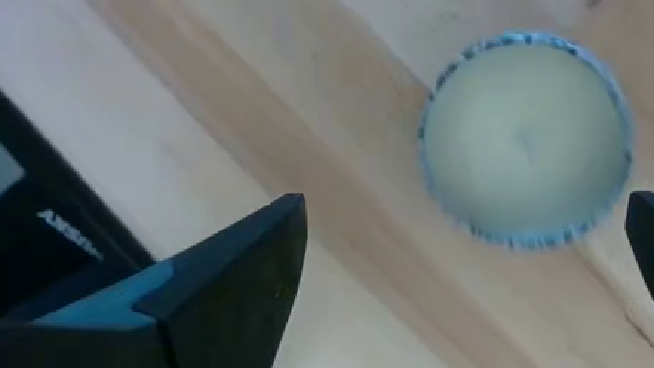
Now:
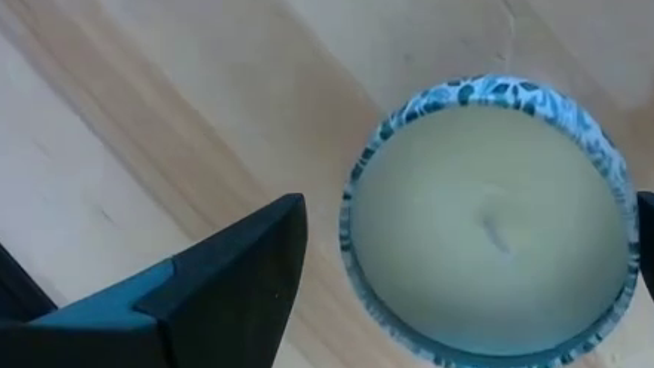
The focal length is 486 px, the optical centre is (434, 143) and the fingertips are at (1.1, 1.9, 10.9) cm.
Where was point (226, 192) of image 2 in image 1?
[278, 132]
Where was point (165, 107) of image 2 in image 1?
[227, 67]
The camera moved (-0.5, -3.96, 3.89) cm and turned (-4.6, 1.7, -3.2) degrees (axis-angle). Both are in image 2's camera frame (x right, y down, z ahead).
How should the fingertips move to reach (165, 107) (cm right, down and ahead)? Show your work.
Match in image 1: (227, 67)
Lens distortion: small
With the camera's turn undone = (227, 67) rotated by (4.6, -1.7, 3.2) degrees = (212, 13)
Disparity in y = 13 - 107 = -94 px
Pixels from centre = 13 - 143 = -130 px
Depth = (focal length × move down - pixels from centre × move ahead) / disparity = (486 × (-3.96) - (-130) × 3.89) / (-94) = (-1924.56 - (-505.7)) / (-94) = -1418.86 / (-94) = 15.1 cm
Right of the camera = (x - centre x) × depth / focal length = (165 - 434) × 15.1 / 486 = -8.4 cm
Down from the camera = (y - centre y) × depth / focal length = (107 - 143) × 15.1 / 486 = -1.1 cm
Offset = (right, down, depth) - fingertips = (-8.4, -1.1, 15.1) - (1.1, 1.9, 10.9) = (-9.5, -3.0, 4.2) cm
Is that point where the fingertips would close? no
